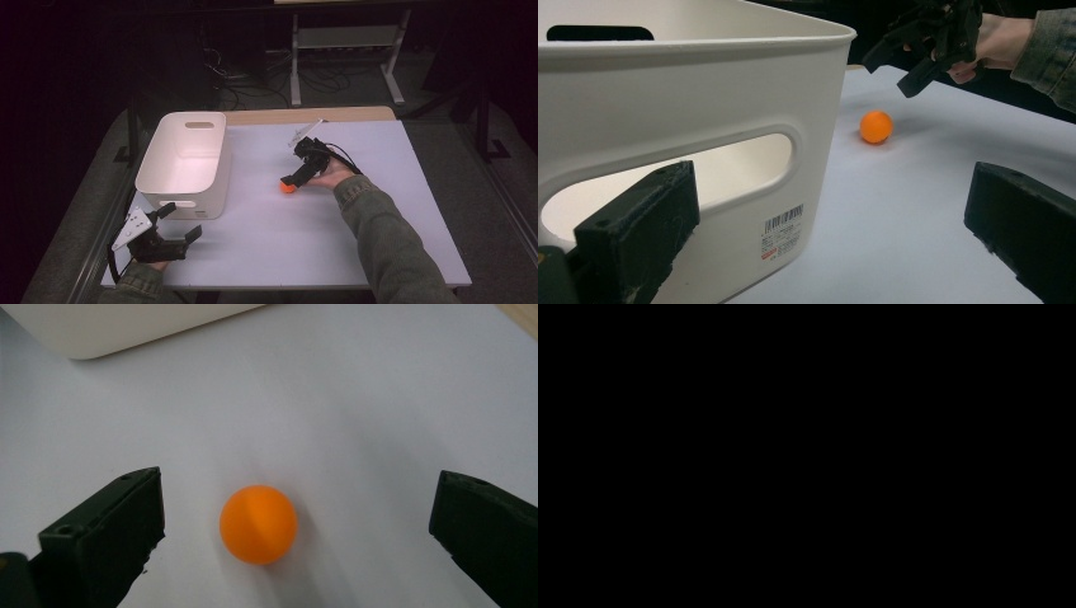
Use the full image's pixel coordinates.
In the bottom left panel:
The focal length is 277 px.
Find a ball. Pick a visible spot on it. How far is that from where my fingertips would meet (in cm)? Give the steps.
Where the fingertips would meet: at (290, 472), depth ≈ 11.2 cm
Ball: at (257, 525), depth ≈ 12.7 cm
Ahead = object depth − fingertip depth = 12.7 − 11.2 = 1.5 cm
Right of the fingertips ≈ -1.4 cm
Down from the fingertips ≈ 2.5 cm
Distance = √(ahead² + right² + down²) = √(1.5² + (-1.4)² + 2.5²) = 3.2 cm
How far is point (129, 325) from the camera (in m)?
0.197
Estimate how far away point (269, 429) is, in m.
0.190
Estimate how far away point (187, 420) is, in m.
0.194
